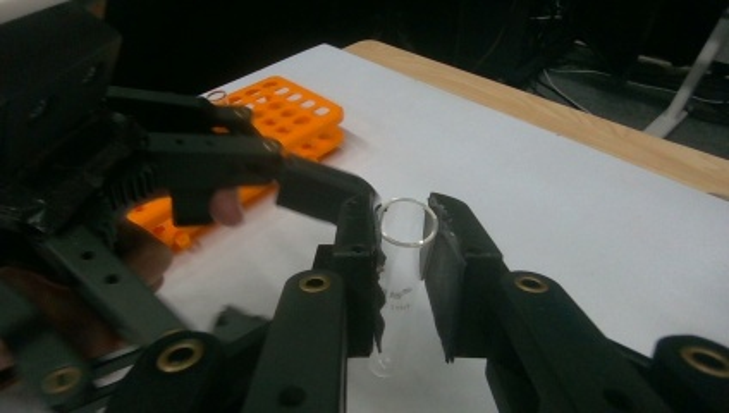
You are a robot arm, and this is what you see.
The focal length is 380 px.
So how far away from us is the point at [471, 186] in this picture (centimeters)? 34.6 cm
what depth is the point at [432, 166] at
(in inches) 14.6 in
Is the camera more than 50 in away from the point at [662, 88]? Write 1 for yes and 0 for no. 1
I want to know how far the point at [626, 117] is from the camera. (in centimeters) 148.5 cm
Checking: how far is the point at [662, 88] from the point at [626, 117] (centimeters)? 31.9 cm
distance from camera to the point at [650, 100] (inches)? 61.5 in
